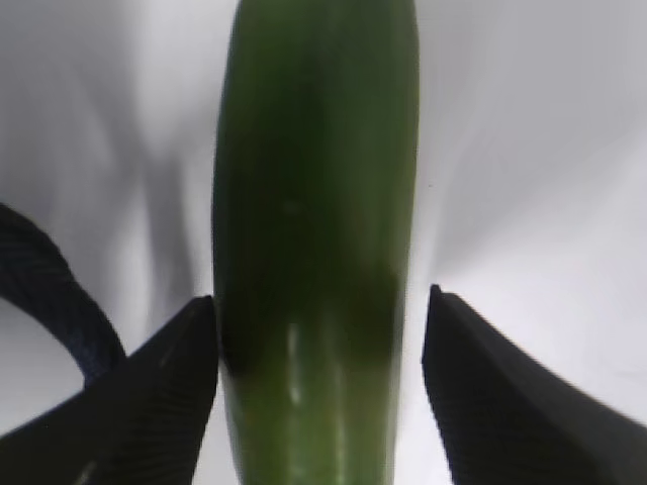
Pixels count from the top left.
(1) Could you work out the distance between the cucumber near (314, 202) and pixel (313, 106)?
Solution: 1.9 centimetres
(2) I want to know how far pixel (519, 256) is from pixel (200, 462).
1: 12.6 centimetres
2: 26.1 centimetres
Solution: 1
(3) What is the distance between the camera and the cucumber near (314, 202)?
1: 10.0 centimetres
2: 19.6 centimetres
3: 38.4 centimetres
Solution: 1
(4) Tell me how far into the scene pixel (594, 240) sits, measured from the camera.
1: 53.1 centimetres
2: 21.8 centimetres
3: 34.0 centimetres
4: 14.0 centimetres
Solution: 4
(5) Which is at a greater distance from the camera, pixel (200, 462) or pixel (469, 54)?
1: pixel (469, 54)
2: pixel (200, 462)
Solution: 2
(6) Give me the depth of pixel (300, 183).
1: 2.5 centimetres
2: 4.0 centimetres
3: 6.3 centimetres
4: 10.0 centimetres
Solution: 4
